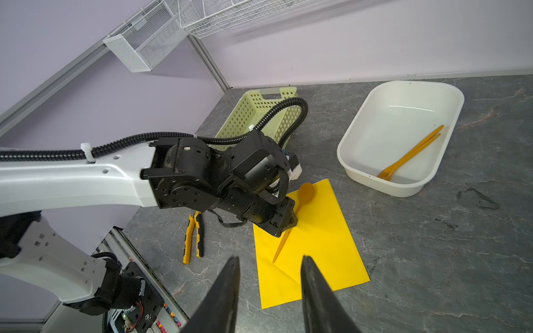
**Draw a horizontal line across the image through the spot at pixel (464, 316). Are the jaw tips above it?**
yes

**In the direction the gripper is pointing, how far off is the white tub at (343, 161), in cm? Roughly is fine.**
28

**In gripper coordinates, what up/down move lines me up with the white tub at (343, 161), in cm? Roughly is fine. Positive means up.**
-9

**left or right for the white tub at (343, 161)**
right

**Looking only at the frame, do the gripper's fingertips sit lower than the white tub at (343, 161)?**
yes

